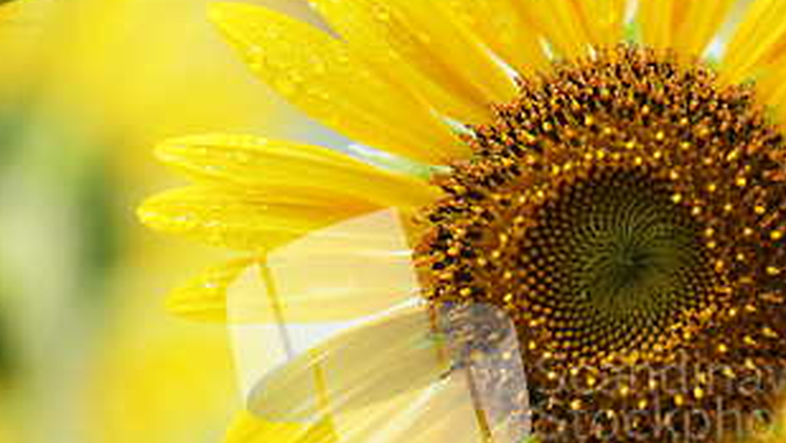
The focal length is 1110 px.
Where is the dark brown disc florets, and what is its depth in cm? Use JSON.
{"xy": [637, 253], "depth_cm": 20.9}
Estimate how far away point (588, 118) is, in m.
0.20
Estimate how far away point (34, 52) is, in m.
0.24
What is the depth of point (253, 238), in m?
0.21
